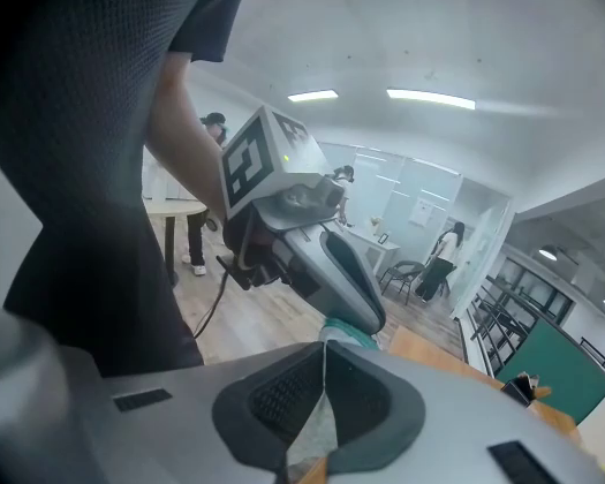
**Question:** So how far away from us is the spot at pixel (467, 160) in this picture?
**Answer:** 6.7 ft

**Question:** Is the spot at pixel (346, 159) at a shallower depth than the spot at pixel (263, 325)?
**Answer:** no

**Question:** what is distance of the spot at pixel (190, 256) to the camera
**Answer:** 5.6 ft

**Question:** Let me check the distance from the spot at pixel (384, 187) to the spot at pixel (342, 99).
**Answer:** 6.7 ft

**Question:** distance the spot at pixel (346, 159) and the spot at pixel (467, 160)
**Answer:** 7.6 ft

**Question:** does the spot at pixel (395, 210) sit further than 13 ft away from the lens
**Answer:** no

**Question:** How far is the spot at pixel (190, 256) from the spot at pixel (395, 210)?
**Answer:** 10.5 ft

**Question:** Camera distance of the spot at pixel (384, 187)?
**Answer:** 9.9 ft

